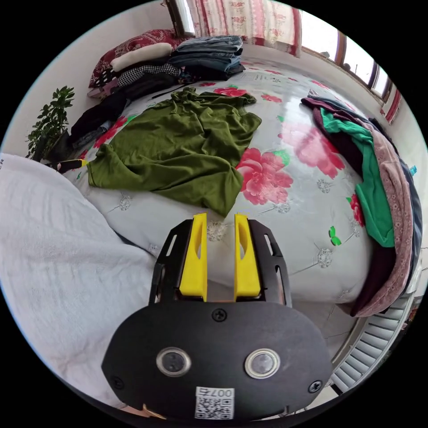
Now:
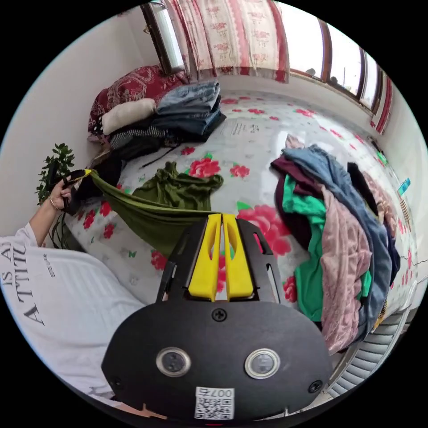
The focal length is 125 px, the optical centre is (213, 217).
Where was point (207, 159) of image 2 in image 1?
[232, 88]
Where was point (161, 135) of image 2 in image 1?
[176, 73]
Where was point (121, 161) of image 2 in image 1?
[126, 99]
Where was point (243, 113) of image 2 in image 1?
[261, 71]
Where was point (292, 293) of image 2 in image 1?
[359, 214]
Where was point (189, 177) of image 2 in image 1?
[215, 94]
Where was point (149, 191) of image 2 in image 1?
[162, 109]
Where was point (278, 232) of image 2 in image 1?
[328, 147]
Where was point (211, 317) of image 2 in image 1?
on the gripper
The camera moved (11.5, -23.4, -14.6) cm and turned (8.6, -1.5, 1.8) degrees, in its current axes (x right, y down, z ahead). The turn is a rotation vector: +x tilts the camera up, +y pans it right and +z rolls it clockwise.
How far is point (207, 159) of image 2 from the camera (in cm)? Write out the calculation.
Match in image 1: (232, 88)
Lens distortion: too large to triangulate
Estimated depth ≈ 62.4 cm
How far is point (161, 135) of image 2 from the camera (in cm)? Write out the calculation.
Match in image 1: (176, 73)
Lens distortion: too large to triangulate
Estimated depth ≈ 69.5 cm
